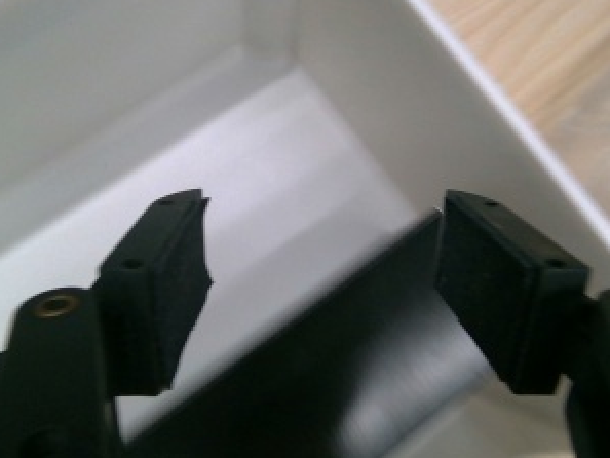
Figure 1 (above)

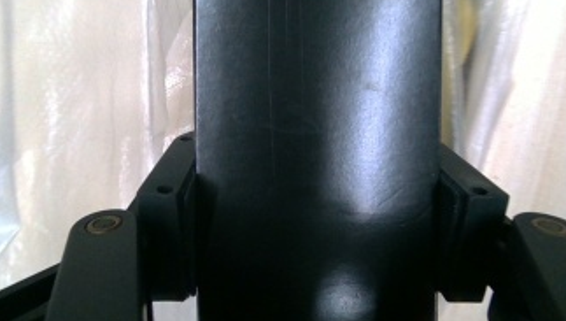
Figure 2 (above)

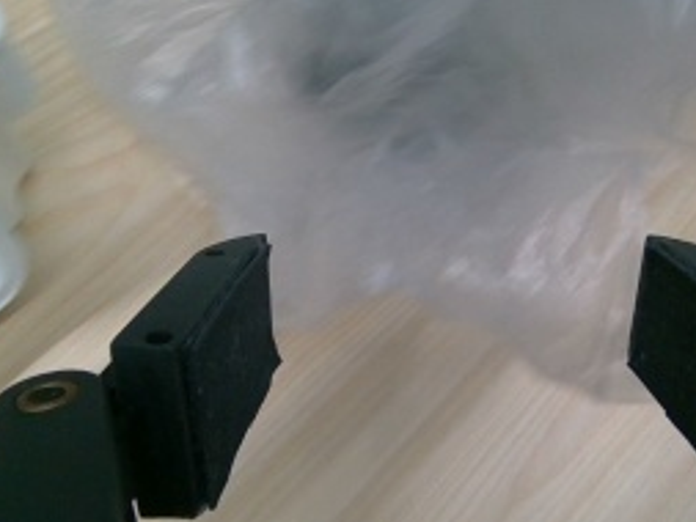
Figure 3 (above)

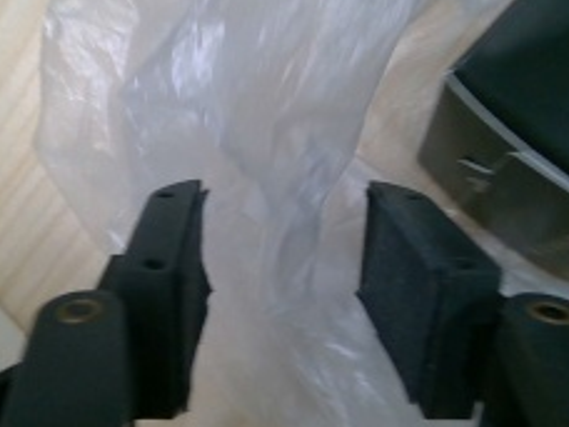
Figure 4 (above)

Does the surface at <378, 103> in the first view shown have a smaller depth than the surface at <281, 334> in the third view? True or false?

true

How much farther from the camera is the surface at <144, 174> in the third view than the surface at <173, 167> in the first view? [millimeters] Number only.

34

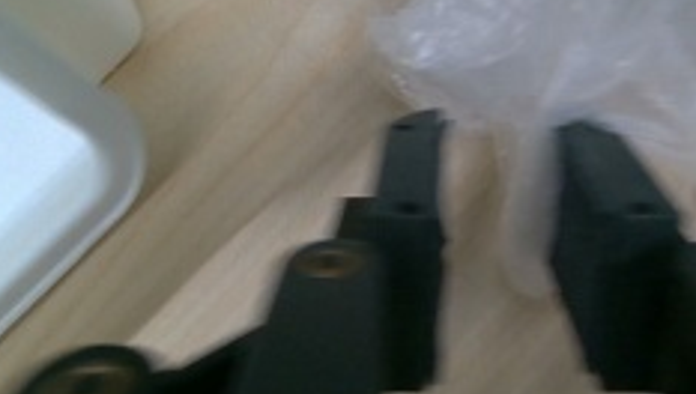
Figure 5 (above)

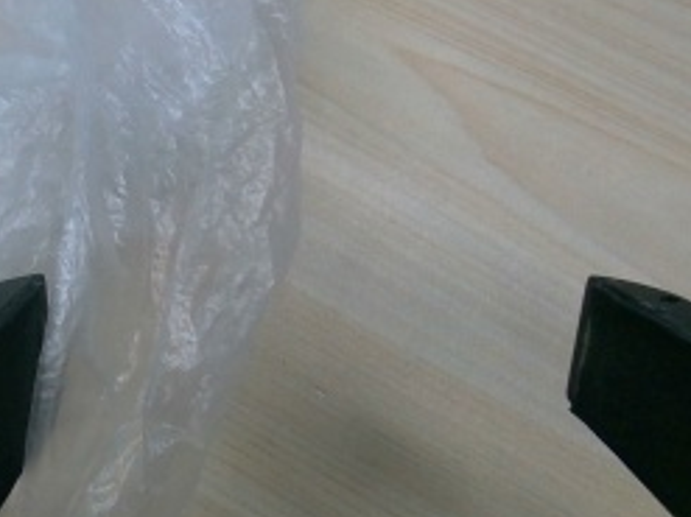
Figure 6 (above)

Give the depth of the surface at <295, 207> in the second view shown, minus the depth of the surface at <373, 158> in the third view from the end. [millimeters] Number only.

-57

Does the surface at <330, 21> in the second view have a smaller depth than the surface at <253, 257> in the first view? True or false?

true

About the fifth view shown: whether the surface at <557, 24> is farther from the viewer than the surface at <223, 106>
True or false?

false

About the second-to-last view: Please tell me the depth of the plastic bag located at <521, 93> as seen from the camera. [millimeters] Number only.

102

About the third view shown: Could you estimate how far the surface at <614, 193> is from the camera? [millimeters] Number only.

234

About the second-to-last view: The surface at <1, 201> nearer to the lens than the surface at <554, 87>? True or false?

false

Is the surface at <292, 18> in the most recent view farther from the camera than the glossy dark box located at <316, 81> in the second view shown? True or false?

true

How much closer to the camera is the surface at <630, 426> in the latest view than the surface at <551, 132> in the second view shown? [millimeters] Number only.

60

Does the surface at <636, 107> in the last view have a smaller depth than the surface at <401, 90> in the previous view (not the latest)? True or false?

false

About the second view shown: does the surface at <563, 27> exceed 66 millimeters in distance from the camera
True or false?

true

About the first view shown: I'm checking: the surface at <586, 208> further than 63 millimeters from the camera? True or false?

true

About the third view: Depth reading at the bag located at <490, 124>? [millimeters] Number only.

242

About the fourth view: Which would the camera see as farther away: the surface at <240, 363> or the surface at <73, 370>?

surface at <240, 363>

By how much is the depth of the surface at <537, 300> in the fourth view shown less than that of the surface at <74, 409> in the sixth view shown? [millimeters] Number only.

26

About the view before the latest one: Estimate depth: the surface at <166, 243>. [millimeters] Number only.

130

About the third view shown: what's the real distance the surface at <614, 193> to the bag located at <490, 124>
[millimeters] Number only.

58

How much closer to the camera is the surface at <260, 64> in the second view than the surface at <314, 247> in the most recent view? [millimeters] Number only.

65

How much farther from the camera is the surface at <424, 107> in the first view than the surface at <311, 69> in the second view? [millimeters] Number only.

62

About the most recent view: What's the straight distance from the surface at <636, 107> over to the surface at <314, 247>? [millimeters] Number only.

93

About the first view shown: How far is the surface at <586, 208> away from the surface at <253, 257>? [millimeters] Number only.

119

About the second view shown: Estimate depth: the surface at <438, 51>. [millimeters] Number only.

86

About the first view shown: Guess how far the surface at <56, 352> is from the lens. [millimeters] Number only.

60

